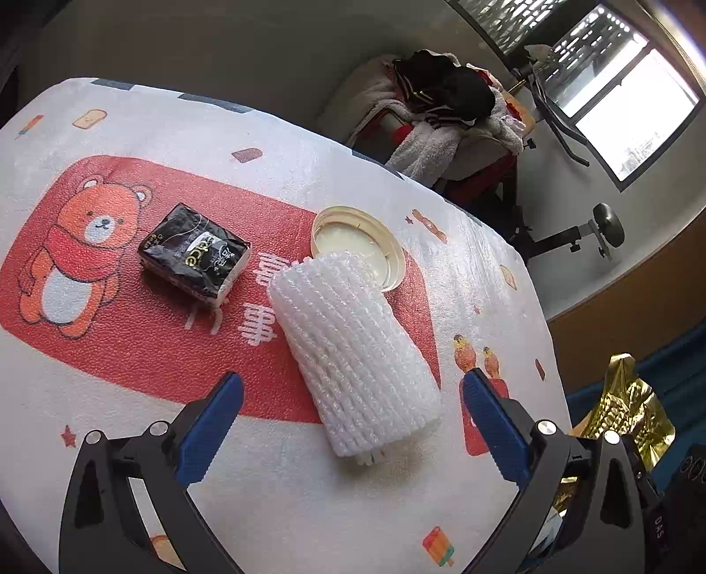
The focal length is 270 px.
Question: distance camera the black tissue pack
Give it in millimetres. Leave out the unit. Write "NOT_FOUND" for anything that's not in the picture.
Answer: 142

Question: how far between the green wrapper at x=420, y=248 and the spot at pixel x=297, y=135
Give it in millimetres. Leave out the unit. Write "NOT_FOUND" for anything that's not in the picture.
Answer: NOT_FOUND

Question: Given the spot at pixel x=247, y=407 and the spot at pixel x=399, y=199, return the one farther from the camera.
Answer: spot at pixel x=399, y=199

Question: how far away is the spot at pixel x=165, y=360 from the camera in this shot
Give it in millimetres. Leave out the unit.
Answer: 123

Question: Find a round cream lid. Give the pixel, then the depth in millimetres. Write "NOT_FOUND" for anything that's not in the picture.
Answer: x=388, y=247, 251 millimetres

